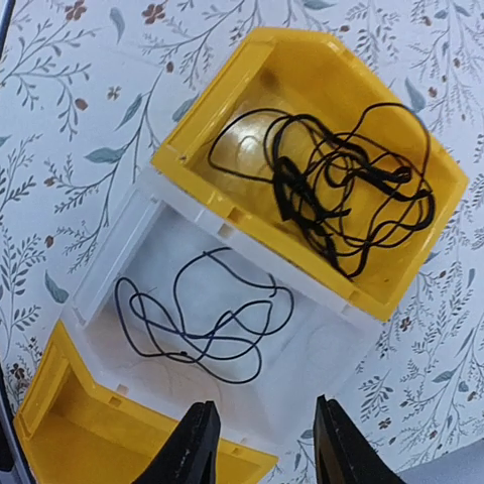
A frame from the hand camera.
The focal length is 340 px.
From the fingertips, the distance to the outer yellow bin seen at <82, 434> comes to 248 mm.
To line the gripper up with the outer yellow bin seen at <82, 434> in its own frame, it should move 158 mm to the left and 171 mm down.
